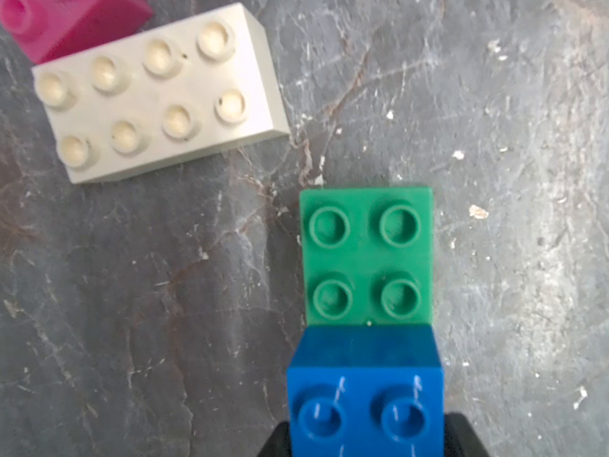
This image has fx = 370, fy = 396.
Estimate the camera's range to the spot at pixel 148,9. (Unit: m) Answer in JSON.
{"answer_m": 0.125}

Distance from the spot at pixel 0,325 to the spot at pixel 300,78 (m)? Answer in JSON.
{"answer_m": 0.143}

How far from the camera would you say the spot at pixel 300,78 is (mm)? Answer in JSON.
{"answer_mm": 121}

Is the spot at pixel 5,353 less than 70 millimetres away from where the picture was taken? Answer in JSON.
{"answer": false}

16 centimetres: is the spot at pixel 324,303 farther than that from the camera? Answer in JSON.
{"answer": false}

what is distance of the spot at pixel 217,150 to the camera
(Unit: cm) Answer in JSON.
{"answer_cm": 12.5}

